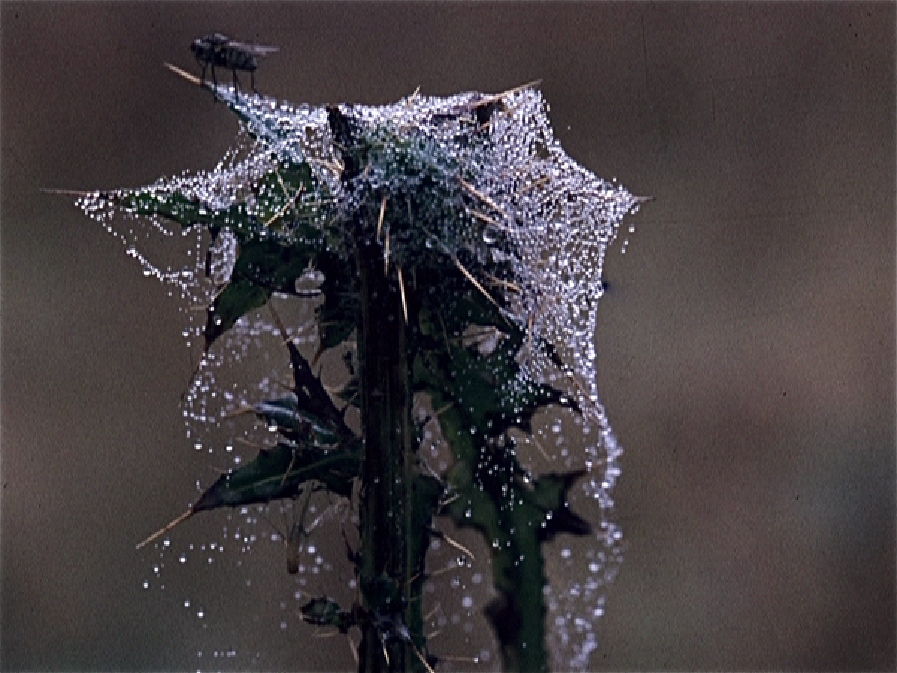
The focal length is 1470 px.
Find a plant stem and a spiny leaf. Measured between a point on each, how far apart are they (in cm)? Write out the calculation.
Plant stem: at (386, 468), depth ≈ 13.8 cm
Spiny leaf: at (275, 479), depth ≈ 14.4 cm
Offset across the image ≈ 1.1 cm
Depth offset = 14.4 − 13.8 = 0.6 cm
Total distance = √(offset across the image² + depth offset²) = √(1.1² + 0.6²) = 1.3 cm
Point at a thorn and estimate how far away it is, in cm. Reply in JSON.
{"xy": [506, 93], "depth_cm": 14.1}
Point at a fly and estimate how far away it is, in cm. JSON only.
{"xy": [227, 56], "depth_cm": 15.1}
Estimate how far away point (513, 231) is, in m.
0.138
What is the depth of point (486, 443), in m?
0.147
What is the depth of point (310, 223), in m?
0.140
